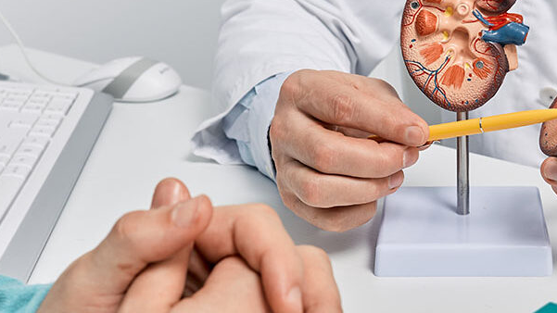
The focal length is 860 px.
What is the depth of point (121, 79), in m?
1.342
